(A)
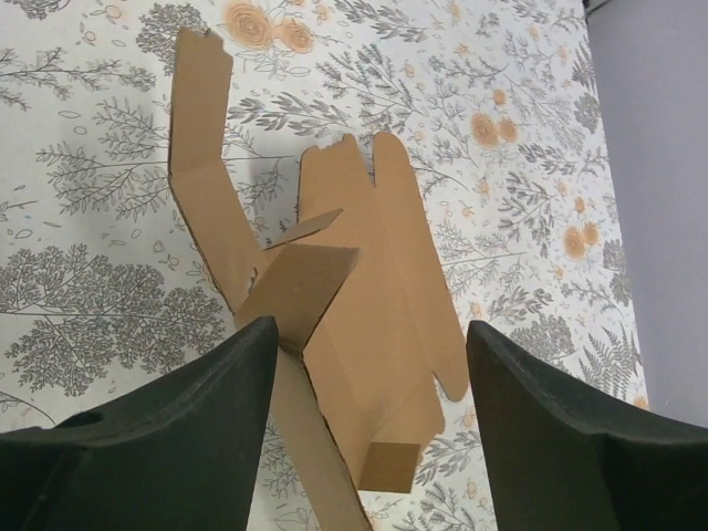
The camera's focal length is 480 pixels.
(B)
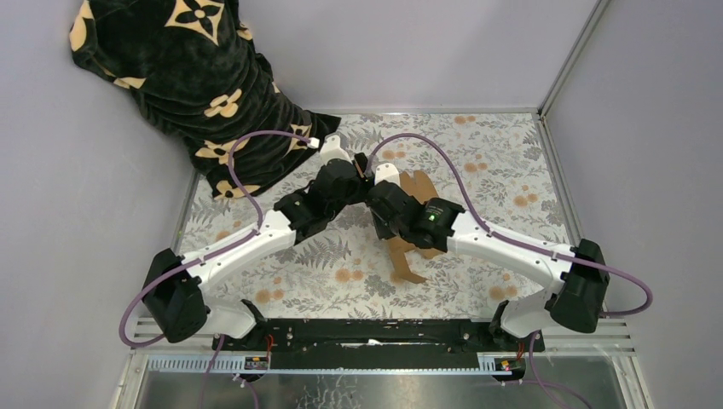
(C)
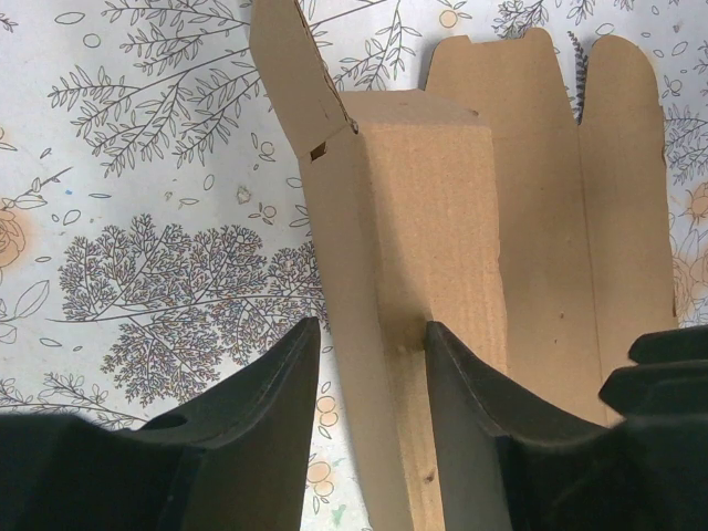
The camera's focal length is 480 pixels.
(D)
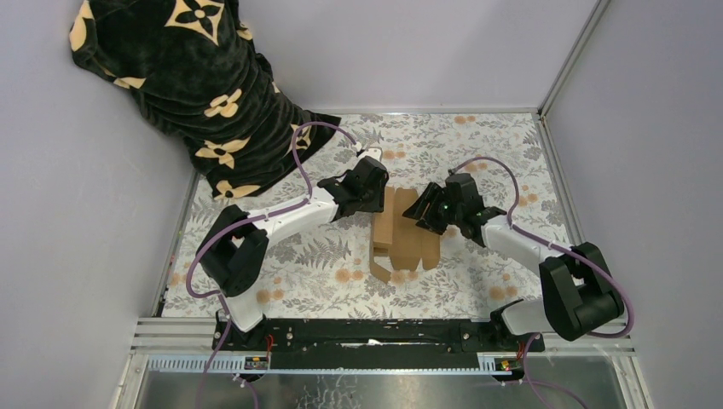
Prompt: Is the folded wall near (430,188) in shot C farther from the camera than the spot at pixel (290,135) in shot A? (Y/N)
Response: N.

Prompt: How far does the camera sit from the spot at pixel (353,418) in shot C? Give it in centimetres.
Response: 22.6cm.

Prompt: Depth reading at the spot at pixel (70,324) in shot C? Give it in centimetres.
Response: 21.7cm.

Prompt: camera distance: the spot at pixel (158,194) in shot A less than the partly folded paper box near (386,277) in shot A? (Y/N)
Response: Y.

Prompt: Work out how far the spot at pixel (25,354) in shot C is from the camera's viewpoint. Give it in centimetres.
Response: 21.7cm.

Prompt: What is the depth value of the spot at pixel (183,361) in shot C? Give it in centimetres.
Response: 22.6cm.

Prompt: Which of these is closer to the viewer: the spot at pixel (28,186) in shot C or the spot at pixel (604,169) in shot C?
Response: The spot at pixel (28,186) in shot C.

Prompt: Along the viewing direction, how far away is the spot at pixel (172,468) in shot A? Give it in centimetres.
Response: 7.5cm.

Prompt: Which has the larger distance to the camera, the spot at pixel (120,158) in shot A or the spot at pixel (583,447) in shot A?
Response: The spot at pixel (120,158) in shot A.

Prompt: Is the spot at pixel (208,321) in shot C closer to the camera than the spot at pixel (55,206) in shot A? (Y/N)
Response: Y.

